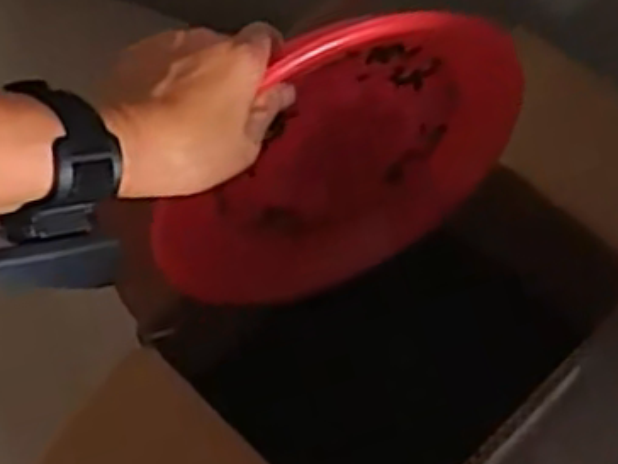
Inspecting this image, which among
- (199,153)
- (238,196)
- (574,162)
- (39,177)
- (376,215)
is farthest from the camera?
(574,162)

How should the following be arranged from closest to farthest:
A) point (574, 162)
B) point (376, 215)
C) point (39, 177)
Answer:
point (39, 177) < point (376, 215) < point (574, 162)

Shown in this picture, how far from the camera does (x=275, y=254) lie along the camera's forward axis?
2.264 feet

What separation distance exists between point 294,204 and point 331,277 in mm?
78

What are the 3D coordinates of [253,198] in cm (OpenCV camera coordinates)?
(-3.6, -2.2, 65.0)

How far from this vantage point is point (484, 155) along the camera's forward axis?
2.288 ft

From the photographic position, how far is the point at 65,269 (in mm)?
471

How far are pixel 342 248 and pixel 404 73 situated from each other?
152 mm

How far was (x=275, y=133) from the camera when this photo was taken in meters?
0.598

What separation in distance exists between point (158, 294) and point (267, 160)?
125 millimetres

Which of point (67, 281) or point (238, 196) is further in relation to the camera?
point (238, 196)

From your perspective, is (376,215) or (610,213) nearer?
(376,215)

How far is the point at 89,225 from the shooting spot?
472mm

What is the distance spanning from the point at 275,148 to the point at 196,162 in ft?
0.427

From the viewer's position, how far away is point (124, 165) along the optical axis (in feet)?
1.520

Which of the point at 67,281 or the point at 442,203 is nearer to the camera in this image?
the point at 67,281

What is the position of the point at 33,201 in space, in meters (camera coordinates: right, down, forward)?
(-0.127, -0.014, 0.454)

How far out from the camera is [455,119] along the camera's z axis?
674mm

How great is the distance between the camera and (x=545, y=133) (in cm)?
80.2

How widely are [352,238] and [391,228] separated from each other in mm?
31

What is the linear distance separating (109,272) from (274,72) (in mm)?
137

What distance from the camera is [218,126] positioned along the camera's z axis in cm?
48.9

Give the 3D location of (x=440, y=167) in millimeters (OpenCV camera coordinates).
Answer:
(93, -45, 698)
